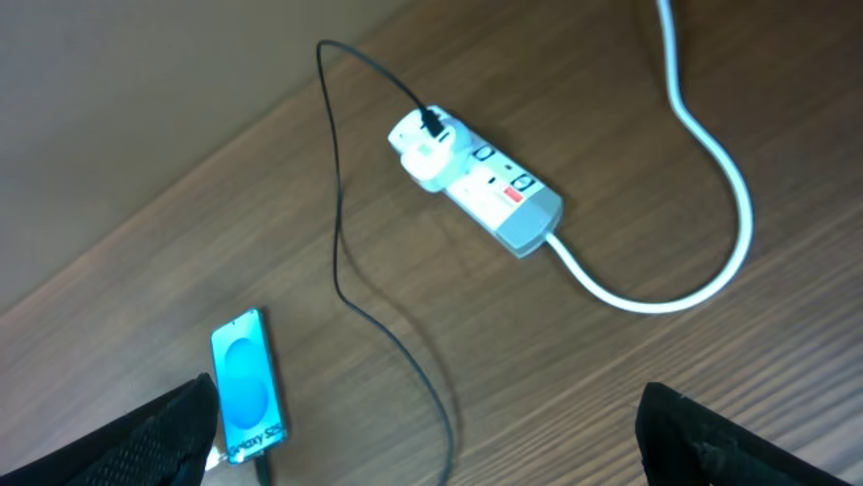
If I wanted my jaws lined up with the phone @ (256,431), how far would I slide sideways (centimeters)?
left by 16.7
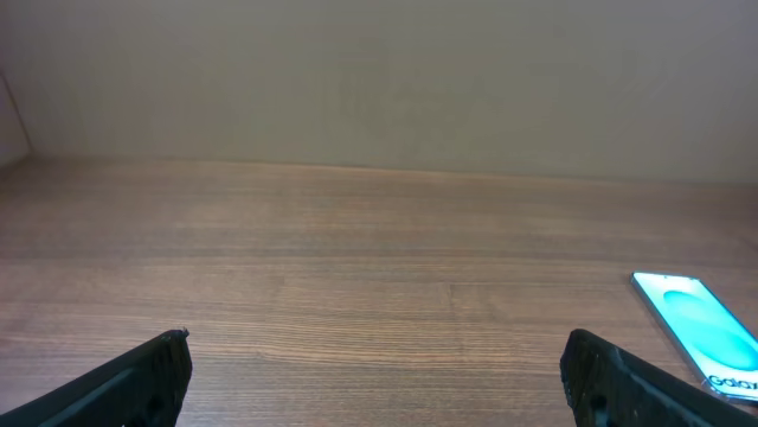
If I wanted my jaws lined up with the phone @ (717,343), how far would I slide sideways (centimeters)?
right by 29.0
